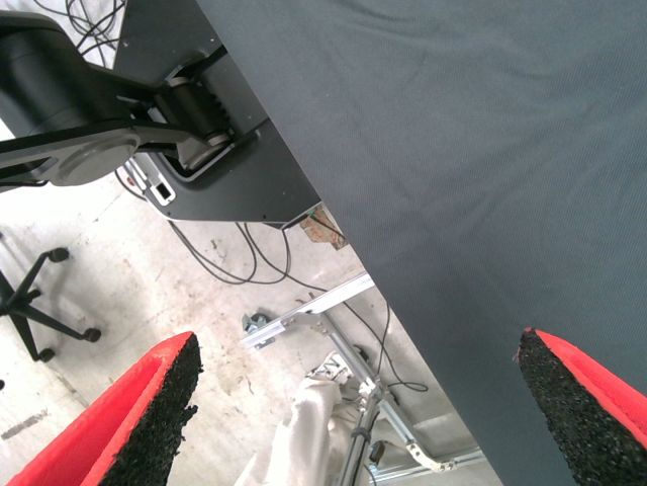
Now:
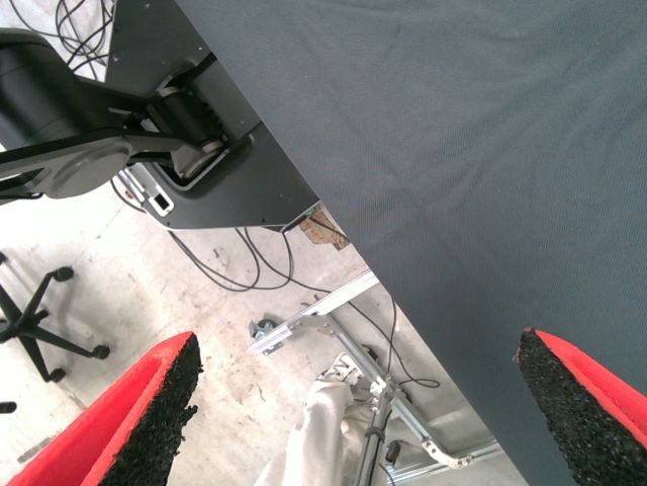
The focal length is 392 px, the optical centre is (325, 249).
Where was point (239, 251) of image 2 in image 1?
[237, 244]
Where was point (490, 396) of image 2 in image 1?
[486, 419]
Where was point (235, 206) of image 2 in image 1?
[237, 200]
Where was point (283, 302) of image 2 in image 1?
[278, 297]
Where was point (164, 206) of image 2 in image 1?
[165, 195]
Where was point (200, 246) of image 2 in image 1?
[198, 236]
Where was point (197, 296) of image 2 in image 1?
[192, 285]
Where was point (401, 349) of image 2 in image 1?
[392, 352]
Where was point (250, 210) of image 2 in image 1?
[252, 205]
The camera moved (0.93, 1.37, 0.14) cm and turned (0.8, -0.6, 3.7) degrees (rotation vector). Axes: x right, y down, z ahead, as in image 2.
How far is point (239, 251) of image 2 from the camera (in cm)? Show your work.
Match in image 1: (237, 244)
Lens distortion: small
Without the rotation = (237, 244) rotated by (-0.8, 0.6, -3.7) degrees = (241, 255)
Disparity in y = 255 - 251 = 4 px, too small to triangulate
Estimated depth ≈ 146.7 cm
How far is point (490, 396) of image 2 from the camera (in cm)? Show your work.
Match in image 1: (486, 419)
Lens distortion: small
Without the rotation = (486, 419) rotated by (-0.8, 0.6, -3.7) degrees = (503, 415)
Disparity in y = 415 - 396 = 19 px
Pixels from centre = 415 - 249 = 166 px
Depth = (focal length * move down - pixels from centre * move ahead) / disparity = (392 * 1.37 - 166 * 0.14) / 19 = (537.04 - 23.24) / 19 = 513.8 / 19 = 27.0 cm
